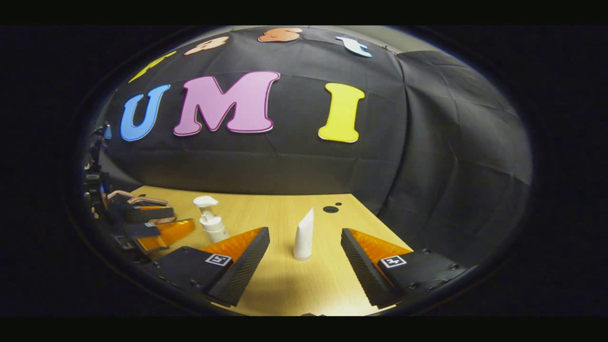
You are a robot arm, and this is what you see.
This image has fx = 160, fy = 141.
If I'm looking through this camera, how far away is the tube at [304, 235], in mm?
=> 242 millimeters
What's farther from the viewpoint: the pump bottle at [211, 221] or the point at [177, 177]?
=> the point at [177, 177]
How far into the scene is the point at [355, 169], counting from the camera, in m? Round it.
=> 0.61 meters
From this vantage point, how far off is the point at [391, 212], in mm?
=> 694 millimeters
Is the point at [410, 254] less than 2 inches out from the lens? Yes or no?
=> no
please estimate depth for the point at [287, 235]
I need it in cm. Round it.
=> 37 centimeters
